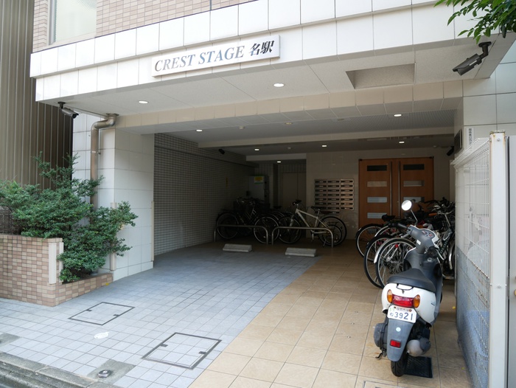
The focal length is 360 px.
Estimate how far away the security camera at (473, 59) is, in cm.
286.5
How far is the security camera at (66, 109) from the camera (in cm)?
454.7
